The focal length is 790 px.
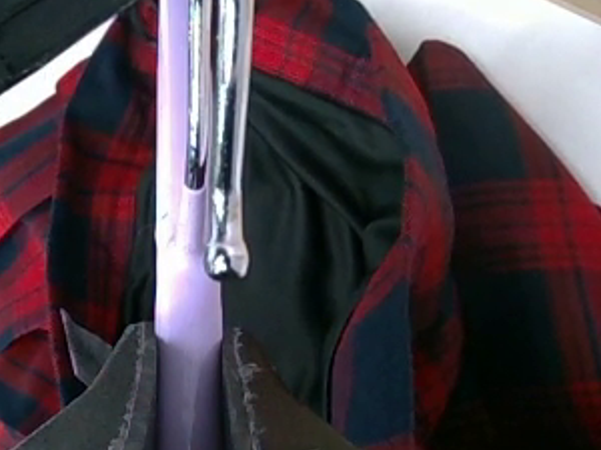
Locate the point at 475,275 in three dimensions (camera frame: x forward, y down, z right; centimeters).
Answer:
(33.2, 1.9, 6.7)

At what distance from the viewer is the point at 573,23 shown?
1.223ft

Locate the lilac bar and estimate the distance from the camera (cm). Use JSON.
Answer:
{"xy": [189, 437], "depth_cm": 11.9}

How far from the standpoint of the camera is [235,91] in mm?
123

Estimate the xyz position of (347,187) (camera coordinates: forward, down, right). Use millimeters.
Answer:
(357, -18, 17)

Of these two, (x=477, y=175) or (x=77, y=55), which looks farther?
(x=77, y=55)

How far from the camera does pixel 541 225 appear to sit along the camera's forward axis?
0.33m

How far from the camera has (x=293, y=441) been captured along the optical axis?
91 mm

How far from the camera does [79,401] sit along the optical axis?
10.1 centimetres

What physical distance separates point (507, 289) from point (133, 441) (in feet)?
0.84

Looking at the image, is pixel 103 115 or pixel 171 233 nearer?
pixel 171 233

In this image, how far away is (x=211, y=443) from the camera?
0.12 metres

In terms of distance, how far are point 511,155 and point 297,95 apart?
9.6cm

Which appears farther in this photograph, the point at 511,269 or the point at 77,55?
the point at 77,55

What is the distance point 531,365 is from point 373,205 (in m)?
0.09

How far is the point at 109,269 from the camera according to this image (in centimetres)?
38.8

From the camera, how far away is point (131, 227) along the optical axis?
396mm

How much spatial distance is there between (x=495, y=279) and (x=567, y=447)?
6.8 cm
